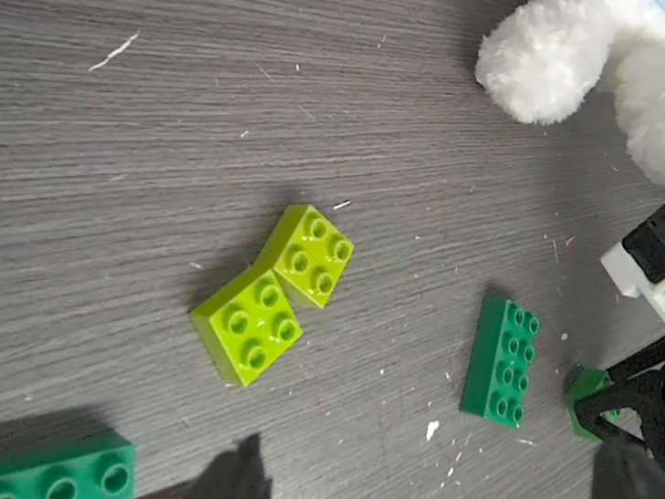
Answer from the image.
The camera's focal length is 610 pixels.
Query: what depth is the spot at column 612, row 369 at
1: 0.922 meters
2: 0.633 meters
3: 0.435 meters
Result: 3: 0.435 meters
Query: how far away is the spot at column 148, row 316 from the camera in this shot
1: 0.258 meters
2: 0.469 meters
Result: 1: 0.258 meters
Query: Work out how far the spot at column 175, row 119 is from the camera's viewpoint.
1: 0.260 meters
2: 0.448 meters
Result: 1: 0.260 meters
